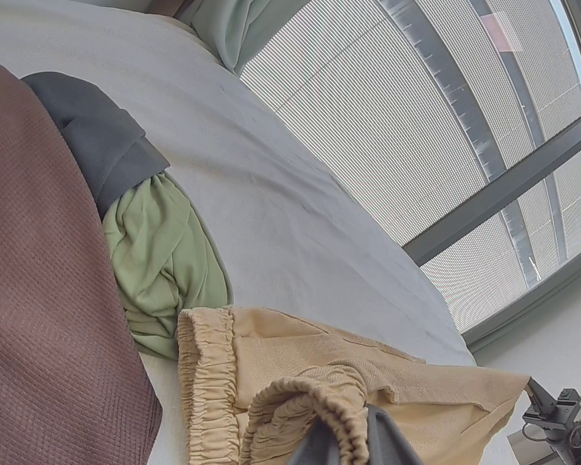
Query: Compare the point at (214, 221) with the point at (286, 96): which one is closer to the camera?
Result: The point at (214, 221)
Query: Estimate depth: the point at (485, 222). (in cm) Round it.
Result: 125 centimetres
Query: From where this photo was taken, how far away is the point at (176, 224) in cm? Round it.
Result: 19 centimetres
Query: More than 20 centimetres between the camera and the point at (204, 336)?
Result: No
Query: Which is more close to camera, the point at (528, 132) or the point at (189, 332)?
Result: The point at (189, 332)
